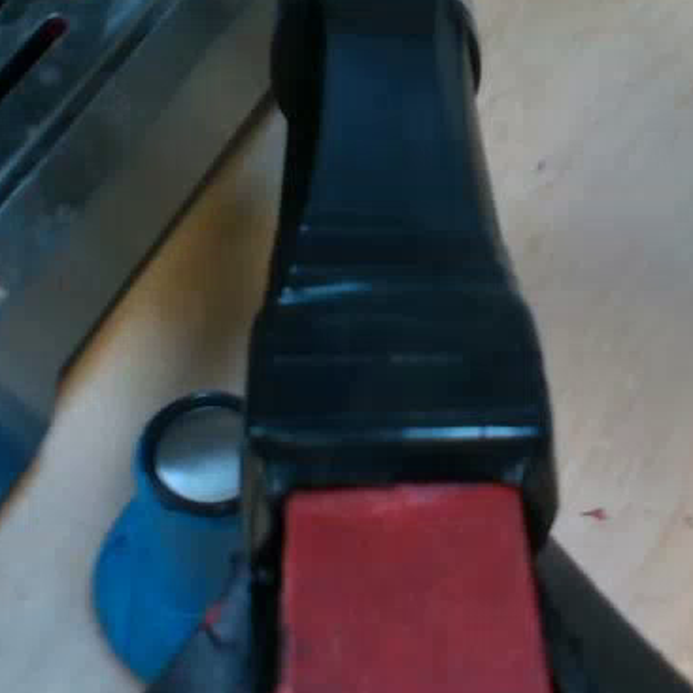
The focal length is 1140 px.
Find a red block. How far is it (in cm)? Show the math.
Position in the image: (414, 686)
Edges: (284, 644), (542, 644)
Span in pixels = 542 - 284 = 258 px
Real span ≈ 1.9 cm
Depth = focal length × real span / span in pixels = 1140 × 1.9 / 258 = 8.4 cm
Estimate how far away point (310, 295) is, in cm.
10.2
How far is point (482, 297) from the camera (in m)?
0.103
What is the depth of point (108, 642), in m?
0.234
